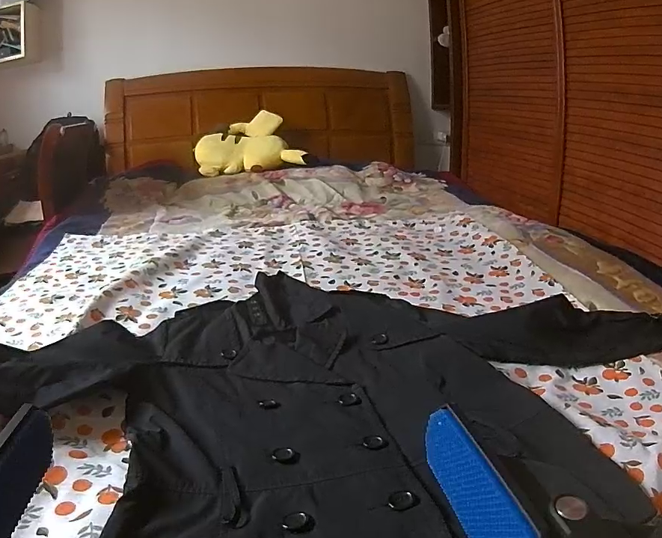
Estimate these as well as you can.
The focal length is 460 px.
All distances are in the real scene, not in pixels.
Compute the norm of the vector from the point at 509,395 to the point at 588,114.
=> The vector from the point at 509,395 to the point at 588,114 has a length of 99.6 cm.
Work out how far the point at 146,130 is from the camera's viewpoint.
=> The distance between the camera and the point at 146,130 comes out to 193.9 cm.
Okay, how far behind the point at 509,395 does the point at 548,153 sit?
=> Seen from the camera, the point at 548,153 lies further off than the point at 509,395 by about 83.2 cm.
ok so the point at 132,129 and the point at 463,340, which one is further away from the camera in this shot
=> Between the point at 463,340 and the point at 132,129, the one that lies farther from the camera is the point at 132,129.
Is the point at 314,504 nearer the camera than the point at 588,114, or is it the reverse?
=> Between the point at 588,114 and the point at 314,504, the nearer to the camera turns out to be the point at 314,504.
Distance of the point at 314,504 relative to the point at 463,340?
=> The straight-line distance between the point at 463,340 and the point at 314,504 is 36.2 cm.
